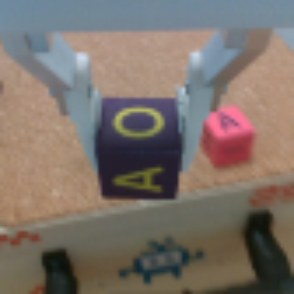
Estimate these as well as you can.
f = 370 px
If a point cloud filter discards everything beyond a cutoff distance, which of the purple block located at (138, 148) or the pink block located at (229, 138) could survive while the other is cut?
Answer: The purple block
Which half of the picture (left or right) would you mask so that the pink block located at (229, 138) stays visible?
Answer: Left
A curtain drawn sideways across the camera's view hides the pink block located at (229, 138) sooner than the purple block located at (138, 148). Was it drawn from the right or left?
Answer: Right
